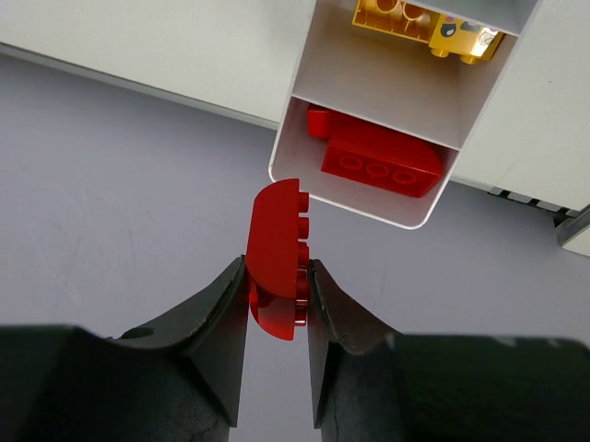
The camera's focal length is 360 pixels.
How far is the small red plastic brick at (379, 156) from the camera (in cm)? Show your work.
Physical size ≈ 6.3 cm
Edges: (328, 142), (442, 174)
Size in pixels = √((442 - 328)² + (174 - 142)²) = 118 px
Depth = focal length · physical size / size in pixels = 360 · 6.3 / 118 = 19.2 cm
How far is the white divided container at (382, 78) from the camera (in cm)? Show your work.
Physical size ≈ 9.6 cm
Edges: (301, 58), (477, 116)
Size in pixels = √((477 - 301)² + (116 - 58)²) = 185 px
Depth = focal length · physical size / size in pixels = 360 · 9.6 / 185 = 18.7 cm
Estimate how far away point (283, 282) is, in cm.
12.6
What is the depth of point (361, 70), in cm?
20.7
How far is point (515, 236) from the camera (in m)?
0.365
